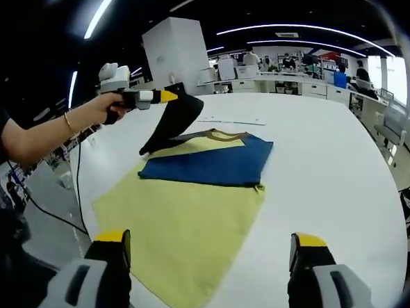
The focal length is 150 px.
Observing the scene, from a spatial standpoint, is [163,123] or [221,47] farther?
[221,47]

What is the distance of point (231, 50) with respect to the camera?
210.08 inches

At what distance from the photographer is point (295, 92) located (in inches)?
149.31

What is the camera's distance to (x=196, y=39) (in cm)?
260.6

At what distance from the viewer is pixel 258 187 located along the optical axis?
24.4cm

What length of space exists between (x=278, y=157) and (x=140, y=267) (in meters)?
0.347

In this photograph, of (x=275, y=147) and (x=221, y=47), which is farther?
(x=221, y=47)

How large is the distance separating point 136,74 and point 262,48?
5.614m

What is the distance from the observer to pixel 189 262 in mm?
157

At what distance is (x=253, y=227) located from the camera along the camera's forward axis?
18.5cm

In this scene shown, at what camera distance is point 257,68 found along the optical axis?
88.27 inches

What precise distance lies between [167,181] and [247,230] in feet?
0.680

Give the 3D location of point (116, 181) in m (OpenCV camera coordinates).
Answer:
(-0.260, 0.075, 0.373)

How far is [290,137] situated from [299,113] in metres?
0.255

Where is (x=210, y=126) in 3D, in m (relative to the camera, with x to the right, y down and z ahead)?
(0.022, -0.102, 0.547)

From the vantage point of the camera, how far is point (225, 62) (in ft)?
7.017

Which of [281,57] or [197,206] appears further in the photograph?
[281,57]

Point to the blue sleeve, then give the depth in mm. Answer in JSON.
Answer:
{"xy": [210, 167], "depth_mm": 326}
